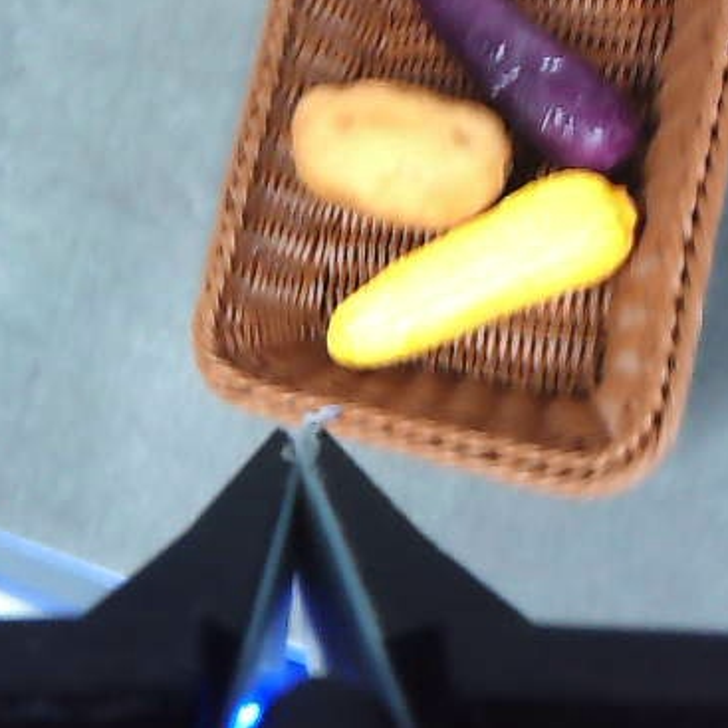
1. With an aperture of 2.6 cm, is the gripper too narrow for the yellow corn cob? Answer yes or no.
Yes.
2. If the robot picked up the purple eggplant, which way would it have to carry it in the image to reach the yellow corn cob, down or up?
Down.
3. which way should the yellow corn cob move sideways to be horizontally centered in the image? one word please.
Left.
